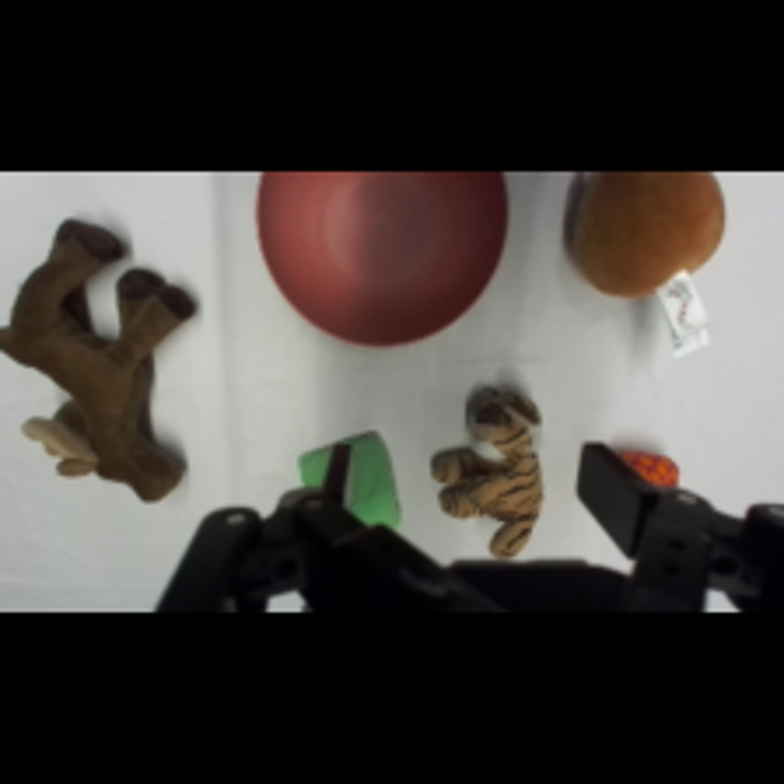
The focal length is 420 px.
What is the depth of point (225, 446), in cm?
40.9
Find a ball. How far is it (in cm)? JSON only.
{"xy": [652, 467], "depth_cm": 37.0}
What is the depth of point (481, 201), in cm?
31.6
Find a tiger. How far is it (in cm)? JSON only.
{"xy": [491, 470], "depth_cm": 37.0}
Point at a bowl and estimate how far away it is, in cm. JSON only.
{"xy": [383, 250], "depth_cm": 35.3}
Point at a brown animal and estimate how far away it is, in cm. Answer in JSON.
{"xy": [96, 358], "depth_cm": 33.6}
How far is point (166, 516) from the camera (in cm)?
43.1
